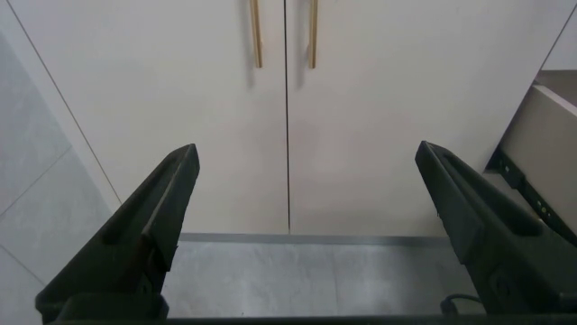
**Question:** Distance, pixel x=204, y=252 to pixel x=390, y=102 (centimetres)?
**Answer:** 64.8

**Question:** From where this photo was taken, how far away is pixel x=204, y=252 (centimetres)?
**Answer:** 84.5

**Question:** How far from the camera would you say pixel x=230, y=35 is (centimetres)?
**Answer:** 45.2

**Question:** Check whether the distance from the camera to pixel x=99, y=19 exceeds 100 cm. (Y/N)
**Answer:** N.

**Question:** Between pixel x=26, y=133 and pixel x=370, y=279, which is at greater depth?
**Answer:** pixel x=370, y=279

